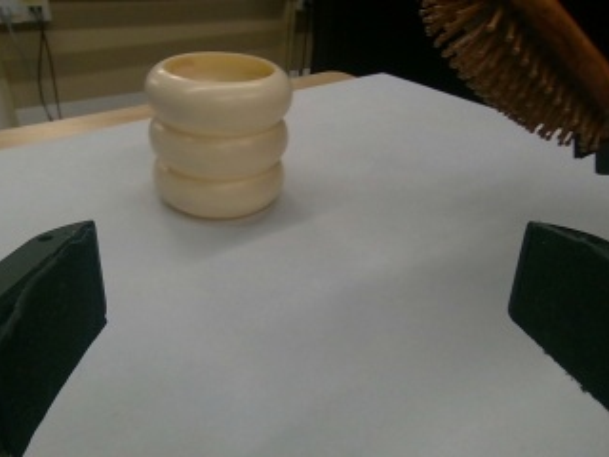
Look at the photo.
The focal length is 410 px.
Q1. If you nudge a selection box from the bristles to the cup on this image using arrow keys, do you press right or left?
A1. Left.

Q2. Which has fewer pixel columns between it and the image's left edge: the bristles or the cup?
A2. The cup.

